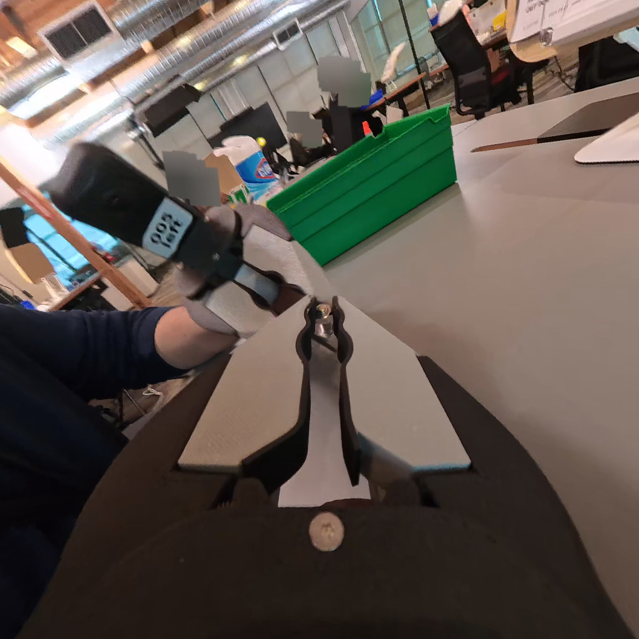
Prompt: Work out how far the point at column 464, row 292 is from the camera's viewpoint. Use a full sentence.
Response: The depth at the point at column 464, row 292 is 259 mm.

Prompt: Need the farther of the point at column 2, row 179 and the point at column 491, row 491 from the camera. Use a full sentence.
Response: Between the point at column 2, row 179 and the point at column 491, row 491, the greater distance from the camera belongs to the point at column 2, row 179.

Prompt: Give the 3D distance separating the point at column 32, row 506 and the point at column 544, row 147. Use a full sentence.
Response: The estimated distance from the point at column 544, row 147 to the point at column 32, row 506 is 673 mm.

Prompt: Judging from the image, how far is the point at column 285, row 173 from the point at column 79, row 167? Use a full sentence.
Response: Taking depth into account, the point at column 285, row 173 and the point at column 79, row 167 are 2085 mm apart.

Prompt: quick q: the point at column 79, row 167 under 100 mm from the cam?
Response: No

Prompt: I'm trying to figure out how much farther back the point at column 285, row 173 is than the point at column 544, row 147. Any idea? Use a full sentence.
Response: The range offset of the point at column 285, row 173 beyond the point at column 544, row 147 is 1639 mm.

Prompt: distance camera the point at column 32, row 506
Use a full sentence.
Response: The point at column 32, row 506 sits 236 mm from the camera.

